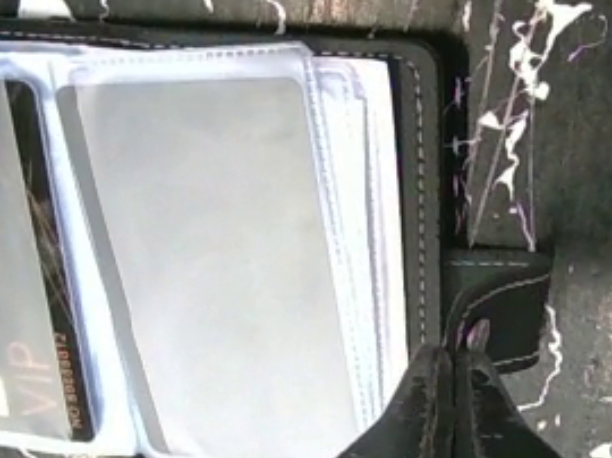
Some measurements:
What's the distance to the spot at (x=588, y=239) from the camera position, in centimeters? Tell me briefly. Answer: In this image, the depth of the spot at (x=588, y=239) is roughly 16.3 cm.
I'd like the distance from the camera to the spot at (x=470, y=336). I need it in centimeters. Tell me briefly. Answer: The spot at (x=470, y=336) lies at roughly 14.8 cm from the camera.
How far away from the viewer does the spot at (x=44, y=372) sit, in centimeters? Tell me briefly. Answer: The distance between the lens and the spot at (x=44, y=372) is 21.3 cm.
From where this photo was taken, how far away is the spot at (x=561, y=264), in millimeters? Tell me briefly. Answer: Looking through the camera, the spot at (x=561, y=264) is about 167 mm away.
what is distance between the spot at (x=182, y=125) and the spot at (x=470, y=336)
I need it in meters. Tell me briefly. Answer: The Euclidean distance from the spot at (x=182, y=125) to the spot at (x=470, y=336) measures 0.069 m.
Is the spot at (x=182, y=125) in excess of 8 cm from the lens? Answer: yes
